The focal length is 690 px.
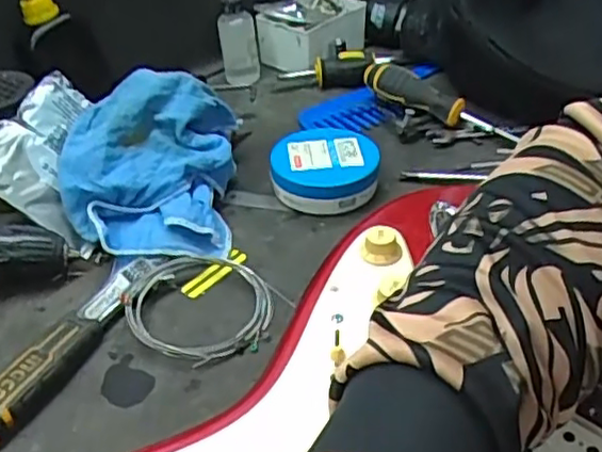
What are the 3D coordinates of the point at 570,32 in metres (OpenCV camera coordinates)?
(0.259, -0.186, 0.662)

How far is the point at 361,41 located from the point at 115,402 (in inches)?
20.13

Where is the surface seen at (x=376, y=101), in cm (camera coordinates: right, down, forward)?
(6.9, -11.3, 62.7)

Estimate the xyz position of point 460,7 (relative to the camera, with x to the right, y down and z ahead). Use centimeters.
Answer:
(13.1, -17.9, 56.5)

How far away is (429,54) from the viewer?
69.0 centimetres

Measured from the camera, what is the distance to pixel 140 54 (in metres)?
0.811

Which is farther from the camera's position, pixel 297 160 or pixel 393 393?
pixel 297 160

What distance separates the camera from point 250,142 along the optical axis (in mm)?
618

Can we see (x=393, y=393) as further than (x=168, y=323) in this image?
No

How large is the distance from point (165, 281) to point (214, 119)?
0.502ft

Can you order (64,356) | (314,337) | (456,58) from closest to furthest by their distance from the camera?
(314,337)
(64,356)
(456,58)

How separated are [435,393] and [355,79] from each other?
1.594 feet

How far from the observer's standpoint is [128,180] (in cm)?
48.6

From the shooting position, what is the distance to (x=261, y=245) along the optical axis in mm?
494

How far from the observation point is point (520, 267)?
267 millimetres

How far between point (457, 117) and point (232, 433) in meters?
0.375

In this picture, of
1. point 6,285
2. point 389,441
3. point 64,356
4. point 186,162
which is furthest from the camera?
point 186,162

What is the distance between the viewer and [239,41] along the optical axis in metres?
0.694

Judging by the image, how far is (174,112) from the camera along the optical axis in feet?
1.695

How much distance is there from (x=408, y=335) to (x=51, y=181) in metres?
0.341

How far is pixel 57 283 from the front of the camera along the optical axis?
1.542 feet

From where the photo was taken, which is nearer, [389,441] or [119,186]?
[389,441]

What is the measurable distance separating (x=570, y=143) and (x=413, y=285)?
0.108 meters
